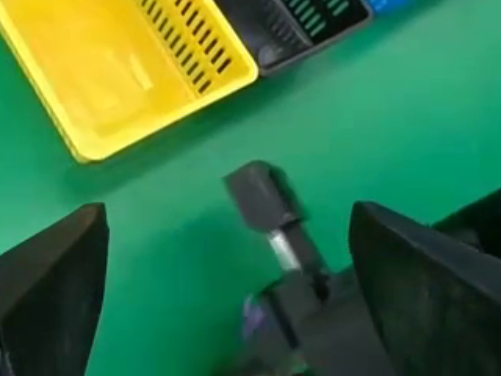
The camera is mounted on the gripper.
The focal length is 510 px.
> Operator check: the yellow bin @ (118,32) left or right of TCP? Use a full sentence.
To center on the yellow bin @ (118,32), the arm must translate left.
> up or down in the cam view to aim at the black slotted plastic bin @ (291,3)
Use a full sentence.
In the wrist camera image, pointing straight at the black slotted plastic bin @ (291,3) requires the gripper to move up.
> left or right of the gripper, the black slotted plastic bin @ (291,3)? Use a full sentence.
With respect to the fingers, the black slotted plastic bin @ (291,3) is located on the right.
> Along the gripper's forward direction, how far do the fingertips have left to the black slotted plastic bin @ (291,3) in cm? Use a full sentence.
The forward distance from the fingertips along the tool axis to the black slotted plastic bin @ (291,3) is 28.7 centimeters.
